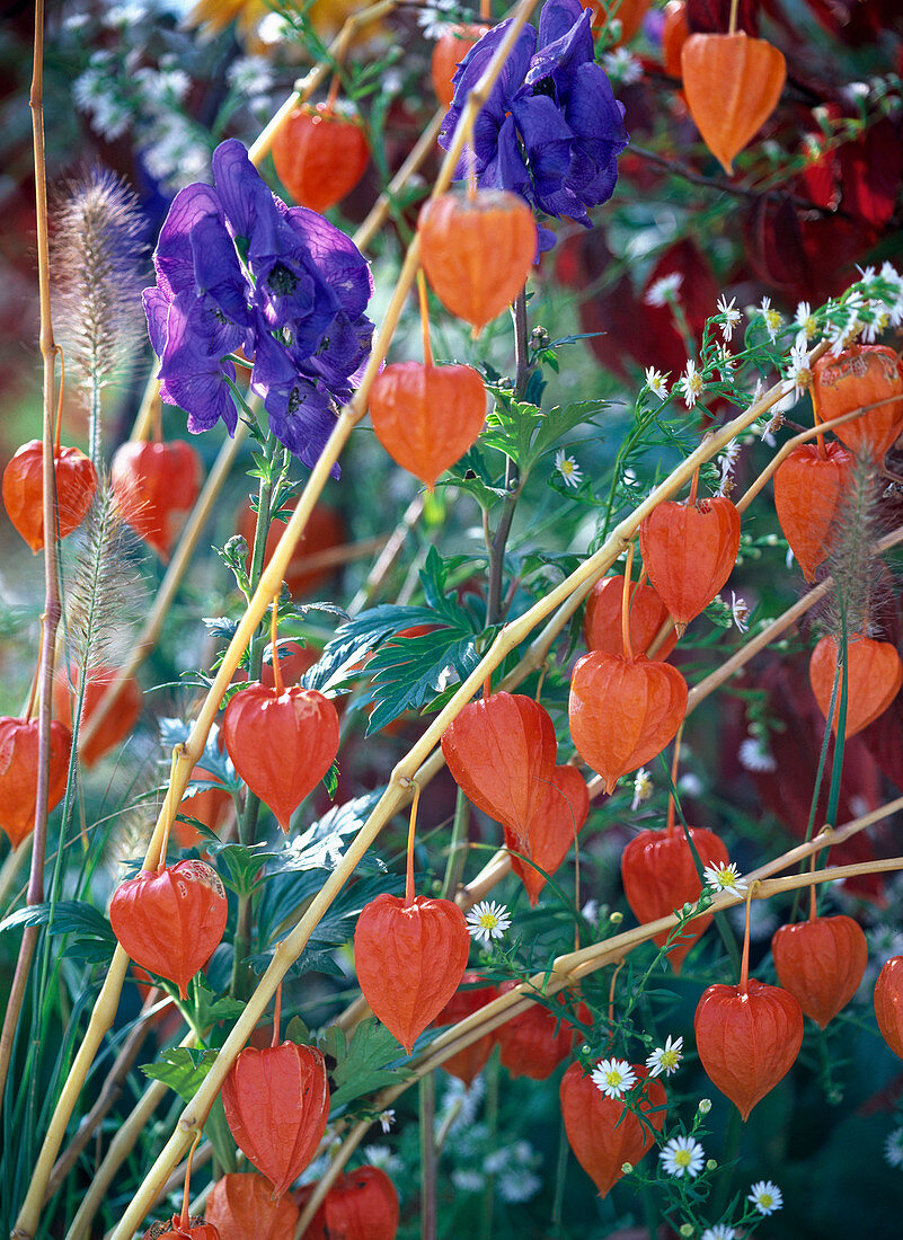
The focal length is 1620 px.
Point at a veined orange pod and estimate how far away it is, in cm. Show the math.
Location: (731, 88)
Edge pixels: (727, 173), (733, 34)
Span in pixels = √((733 − 727)² + (173 − 34)²) = 139 px
True span ≈ 5.5 cm
Depth = focal length × true span / span in pixels = 1620 × 5.5 / 139 = 64.1 cm
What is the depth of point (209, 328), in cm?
55.1
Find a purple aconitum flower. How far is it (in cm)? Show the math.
Location: (258, 307)
Edge pixels: (213, 152), (312, 462)
Span in pixels = √((312 − 213)² + (462 − 152)²) = 325 px
True span ≈ 11.1 cm
Depth = focal length × true span / span in pixels = 1620 × 11.1 / 325 = 55.3 cm
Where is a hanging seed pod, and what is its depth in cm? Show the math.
Location: (409, 959)
Edge pixels: (407, 1052), (416, 896)
Span in pixels = √((416 − 407)² + (1052 − 896)²) = 156 px
True span ≈ 5.2 cm
Depth = focal length × true span / span in pixels = 1620 × 5.2 / 156 = 54.0 cm
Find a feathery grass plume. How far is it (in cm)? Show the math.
Location: (97, 284)
Edge pixels: (95, 462), (99, 168)
Span in pixels = √((99 − 95)² + (462 − 168)²) = 294 px
True span ≈ 12.0 cm
Depth = focal length × true span / span in pixels = 1620 × 12.0 / 294 = 66.1 cm
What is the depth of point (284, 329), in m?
0.56
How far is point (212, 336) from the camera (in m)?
0.55
